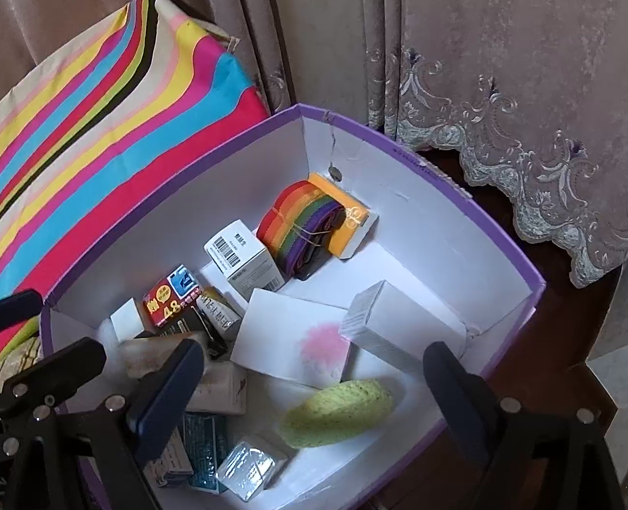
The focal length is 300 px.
Question: distance camera the rainbow strap near x=297, y=228
A rough figure will do. Don't use digits.
Answer: ten inches

Question: Give me the direct distance from the purple box near x=382, y=141 to the white carton near x=242, y=253. A rough figure will do. Don't use digits.
Answer: five inches

Question: Which has the lower depth value, the red pack near x=168, y=304 or the purple box near x=382, y=141?
Answer: the purple box

Question: Out of the white carton near x=242, y=253 and point x=82, y=147, which is closer in?
Answer: the white carton near x=242, y=253

